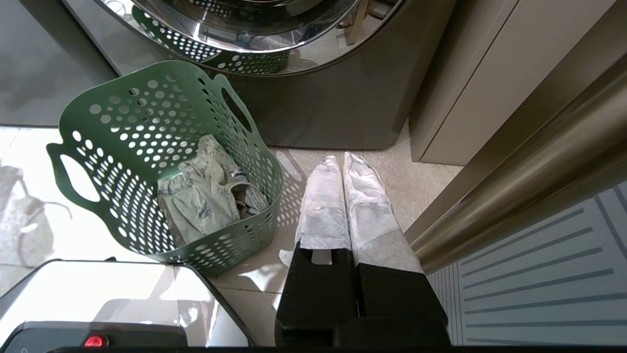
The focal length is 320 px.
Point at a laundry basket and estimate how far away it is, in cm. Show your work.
Location: (147, 98)
Endpoints: (113, 80), (224, 271)
Size in pixels = sqrt((224 - 113)^2 + (271 - 80)^2) = 221 px
Physical size: about 43.5 cm
Distance = focal length * physical size / size in pixels = 320 * 43.5 / 221 = 63.0 cm
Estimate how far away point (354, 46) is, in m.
0.539
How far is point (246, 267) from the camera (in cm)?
75.1
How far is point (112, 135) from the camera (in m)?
0.677
